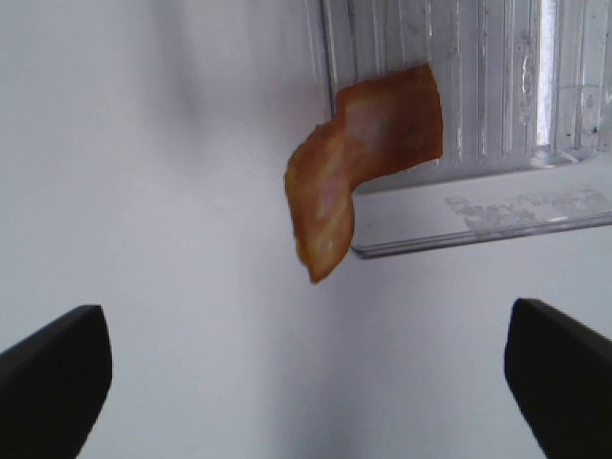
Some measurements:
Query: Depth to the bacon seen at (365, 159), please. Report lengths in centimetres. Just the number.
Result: 22.0
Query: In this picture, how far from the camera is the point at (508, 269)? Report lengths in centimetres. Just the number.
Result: 25.5
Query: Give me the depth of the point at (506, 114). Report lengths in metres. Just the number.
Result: 0.224
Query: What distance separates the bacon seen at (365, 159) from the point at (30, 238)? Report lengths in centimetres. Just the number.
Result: 16.2
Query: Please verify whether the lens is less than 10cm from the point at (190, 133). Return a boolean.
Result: false
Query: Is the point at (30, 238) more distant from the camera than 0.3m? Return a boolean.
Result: false
